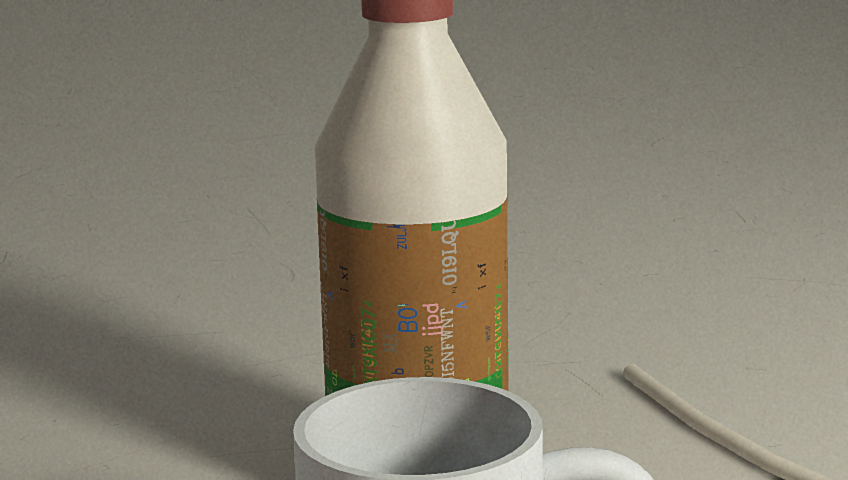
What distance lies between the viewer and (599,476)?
465 millimetres

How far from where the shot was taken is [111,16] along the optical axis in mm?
1539

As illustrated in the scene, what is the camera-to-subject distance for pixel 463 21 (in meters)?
1.48

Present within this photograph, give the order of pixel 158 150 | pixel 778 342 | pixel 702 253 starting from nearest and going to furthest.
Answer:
1. pixel 778 342
2. pixel 702 253
3. pixel 158 150

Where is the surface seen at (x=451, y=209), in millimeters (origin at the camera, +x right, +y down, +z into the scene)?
(9, -10, 546)

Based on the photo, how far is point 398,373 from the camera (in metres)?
0.56

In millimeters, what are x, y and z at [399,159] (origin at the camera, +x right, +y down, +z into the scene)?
(-8, -26, 539)

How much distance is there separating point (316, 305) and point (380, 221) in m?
0.26

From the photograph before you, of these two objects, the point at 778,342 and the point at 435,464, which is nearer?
the point at 435,464

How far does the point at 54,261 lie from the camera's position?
869 millimetres

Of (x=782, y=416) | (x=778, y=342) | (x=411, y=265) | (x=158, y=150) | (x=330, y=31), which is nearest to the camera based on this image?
(x=411, y=265)

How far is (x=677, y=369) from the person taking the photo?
2.341 ft

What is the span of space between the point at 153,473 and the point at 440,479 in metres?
0.23

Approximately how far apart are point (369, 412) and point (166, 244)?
421mm

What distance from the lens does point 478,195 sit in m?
0.55

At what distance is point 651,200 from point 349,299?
1.378 ft

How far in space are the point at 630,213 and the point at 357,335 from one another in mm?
392

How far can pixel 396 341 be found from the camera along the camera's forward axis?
0.56 meters

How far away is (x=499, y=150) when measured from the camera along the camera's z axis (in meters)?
0.56

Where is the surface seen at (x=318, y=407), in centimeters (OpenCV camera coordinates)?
(-3.0, 4.7, 47.5)

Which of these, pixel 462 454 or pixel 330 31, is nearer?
pixel 462 454

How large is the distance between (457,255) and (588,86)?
69.3 cm

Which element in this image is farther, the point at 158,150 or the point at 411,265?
the point at 158,150
